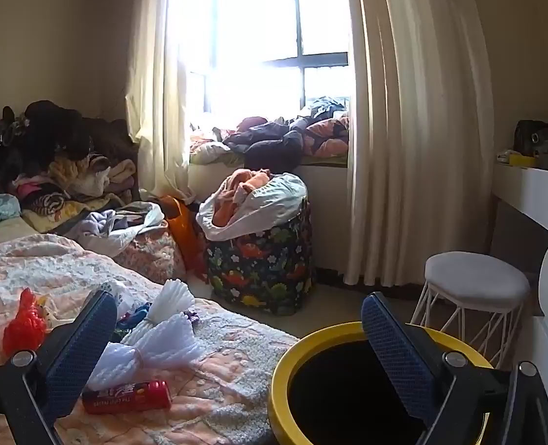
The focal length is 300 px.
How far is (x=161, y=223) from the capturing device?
5.194 ft

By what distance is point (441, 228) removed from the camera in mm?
1187

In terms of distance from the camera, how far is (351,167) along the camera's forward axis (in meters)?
1.294

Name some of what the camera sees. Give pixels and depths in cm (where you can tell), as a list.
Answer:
- yellow-rimmed black bin [345,408]
- red tube [127,396]: 23.4 cm
- white stool [472,291]: 62.0 cm
- dinosaur-print hamper [261,252]: 123.2 cm

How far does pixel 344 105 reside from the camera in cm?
153.6

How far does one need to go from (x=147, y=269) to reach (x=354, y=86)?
1314 millimetres

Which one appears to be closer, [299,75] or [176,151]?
[176,151]

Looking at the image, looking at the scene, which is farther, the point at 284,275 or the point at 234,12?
the point at 234,12

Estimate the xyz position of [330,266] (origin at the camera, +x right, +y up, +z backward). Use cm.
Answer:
(29.6, -23.0, -153.6)

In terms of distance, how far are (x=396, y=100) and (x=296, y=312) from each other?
104.3 cm

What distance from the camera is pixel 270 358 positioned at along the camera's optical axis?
1.196 feet

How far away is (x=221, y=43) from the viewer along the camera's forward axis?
2396 mm

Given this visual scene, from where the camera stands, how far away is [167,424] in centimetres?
23.5

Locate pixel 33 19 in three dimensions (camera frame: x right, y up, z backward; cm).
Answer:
(-199.0, 174.2, -147.7)

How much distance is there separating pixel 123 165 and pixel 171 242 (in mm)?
663

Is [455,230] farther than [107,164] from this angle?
No

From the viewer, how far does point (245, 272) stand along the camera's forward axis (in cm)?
128.4

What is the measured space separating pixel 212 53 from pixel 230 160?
141.8cm
